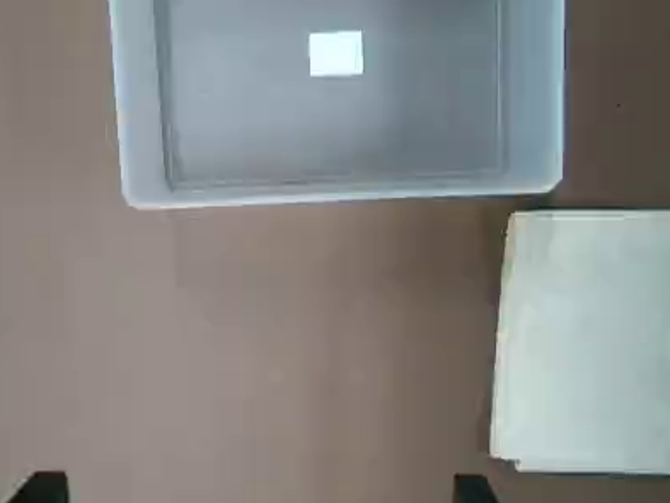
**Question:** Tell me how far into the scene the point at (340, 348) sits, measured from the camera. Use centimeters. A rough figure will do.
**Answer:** 61 centimeters.

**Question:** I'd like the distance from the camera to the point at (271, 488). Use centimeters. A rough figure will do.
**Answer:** 62 centimeters.

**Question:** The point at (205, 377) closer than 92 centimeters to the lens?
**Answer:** Yep.

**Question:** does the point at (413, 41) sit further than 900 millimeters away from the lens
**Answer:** Nope.

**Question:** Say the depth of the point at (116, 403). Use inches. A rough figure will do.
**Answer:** 24 inches.

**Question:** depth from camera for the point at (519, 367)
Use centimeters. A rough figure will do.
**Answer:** 61 centimeters.

